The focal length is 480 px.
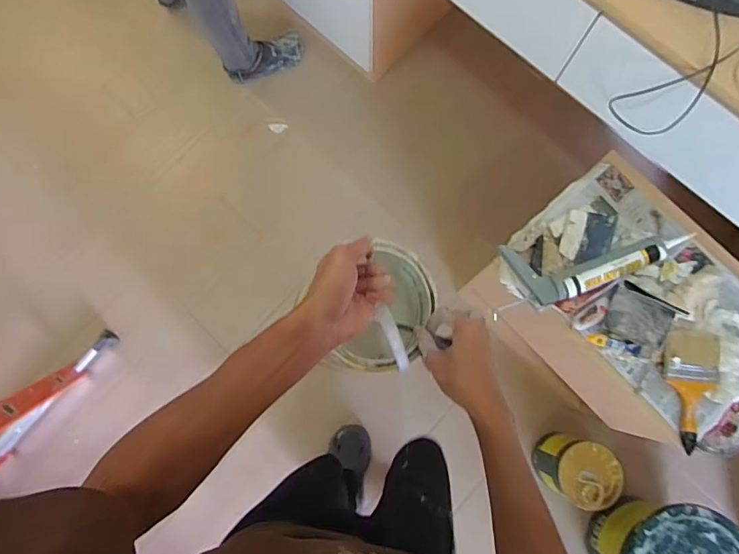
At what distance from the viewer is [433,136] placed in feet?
5.407

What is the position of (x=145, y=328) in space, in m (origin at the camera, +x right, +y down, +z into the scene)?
(-0.710, 0.162, 1.520)

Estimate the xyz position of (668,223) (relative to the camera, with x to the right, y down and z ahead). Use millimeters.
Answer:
(610, -110, 968)

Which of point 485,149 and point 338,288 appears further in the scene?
point 485,149

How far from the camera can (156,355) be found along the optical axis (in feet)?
5.033

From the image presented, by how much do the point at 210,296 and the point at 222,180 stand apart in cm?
39.6

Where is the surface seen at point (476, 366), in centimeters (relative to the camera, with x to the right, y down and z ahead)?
(11.5, 9.6, 51.7)

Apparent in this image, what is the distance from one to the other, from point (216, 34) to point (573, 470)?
5.057 ft

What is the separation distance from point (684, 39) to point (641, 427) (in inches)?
37.95

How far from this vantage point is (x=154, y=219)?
5.064ft

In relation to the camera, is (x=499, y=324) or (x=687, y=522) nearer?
(x=687, y=522)

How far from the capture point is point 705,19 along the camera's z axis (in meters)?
0.711

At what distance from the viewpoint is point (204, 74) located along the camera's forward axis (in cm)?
162.7

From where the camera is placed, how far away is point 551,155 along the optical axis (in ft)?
4.803

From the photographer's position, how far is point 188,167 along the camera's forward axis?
1.597 meters

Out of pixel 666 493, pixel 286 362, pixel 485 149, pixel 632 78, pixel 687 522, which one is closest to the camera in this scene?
pixel 286 362

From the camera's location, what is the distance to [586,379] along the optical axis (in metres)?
1.335

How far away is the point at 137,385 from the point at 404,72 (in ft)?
4.377

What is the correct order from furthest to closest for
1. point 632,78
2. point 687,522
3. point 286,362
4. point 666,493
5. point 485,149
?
point 485,149, point 666,493, point 687,522, point 632,78, point 286,362

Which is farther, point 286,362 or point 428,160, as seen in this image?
point 428,160

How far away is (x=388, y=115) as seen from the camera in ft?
5.433

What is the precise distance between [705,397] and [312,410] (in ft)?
3.151

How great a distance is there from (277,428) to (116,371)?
1.755 ft
